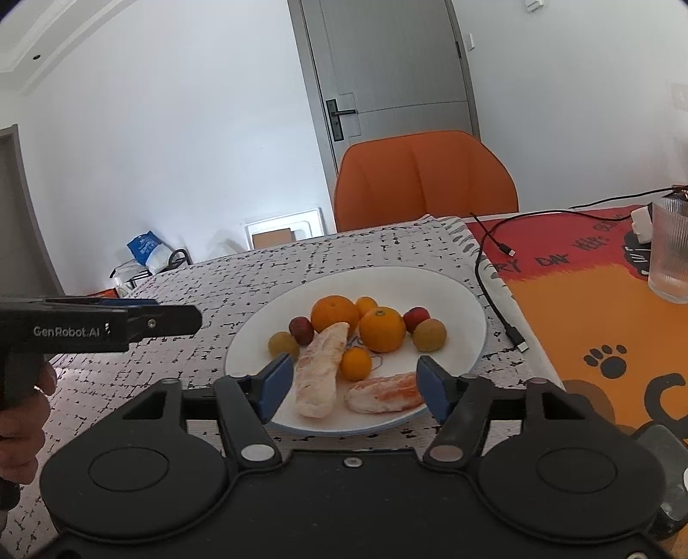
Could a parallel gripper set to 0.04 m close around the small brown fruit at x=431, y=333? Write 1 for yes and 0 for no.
1
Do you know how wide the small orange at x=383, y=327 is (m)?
I'd say 0.037 m.
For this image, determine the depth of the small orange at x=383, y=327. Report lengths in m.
0.248 m or so.
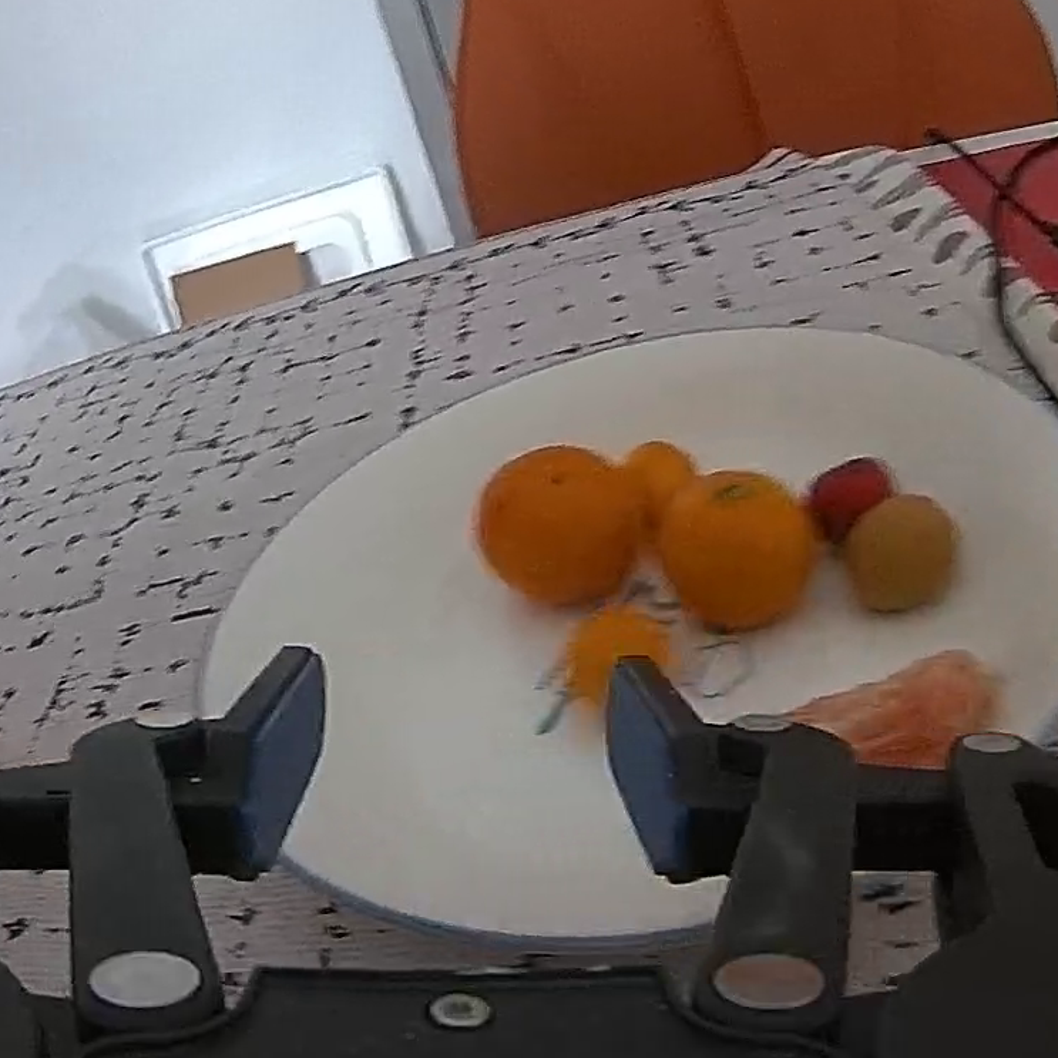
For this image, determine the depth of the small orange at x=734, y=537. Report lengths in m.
0.232 m or so.
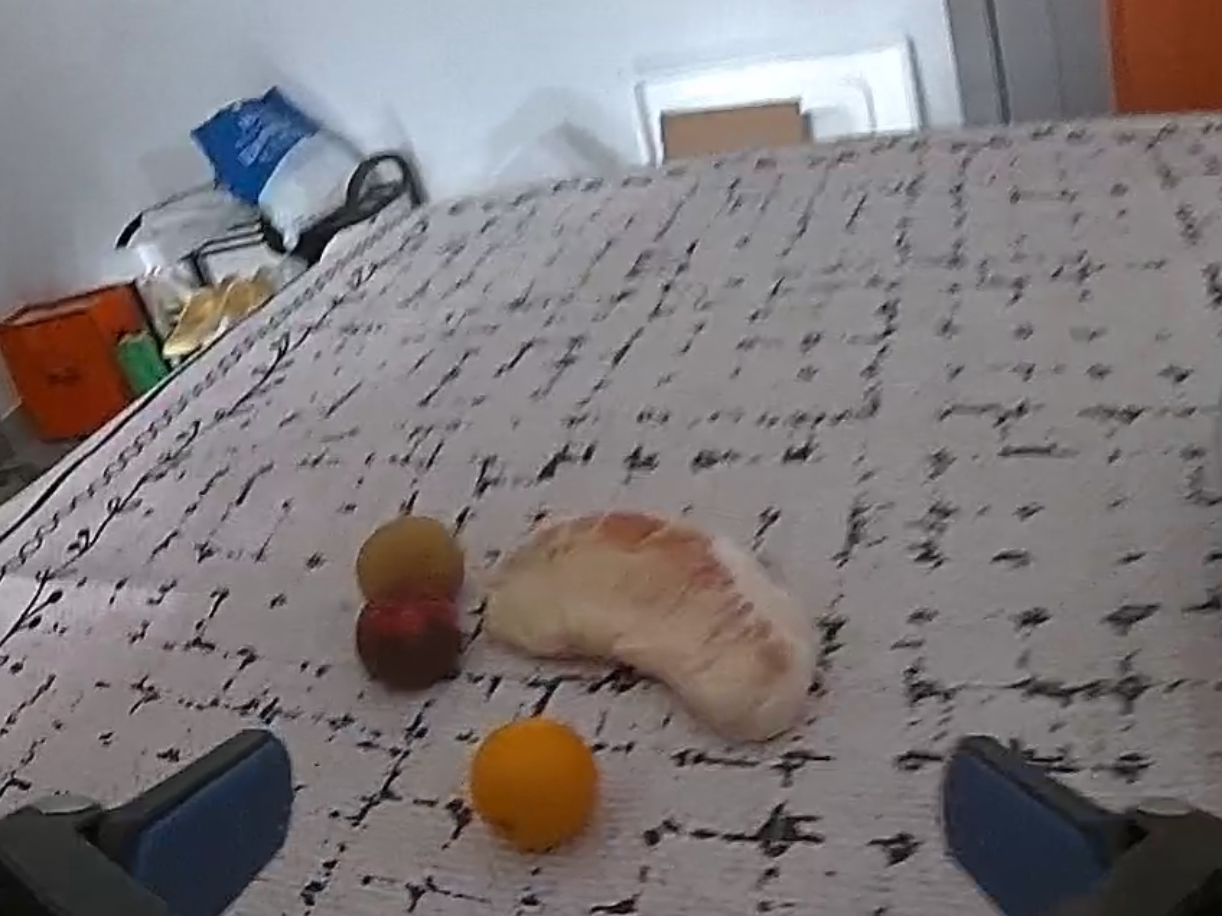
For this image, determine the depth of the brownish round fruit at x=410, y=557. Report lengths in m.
0.265 m or so.
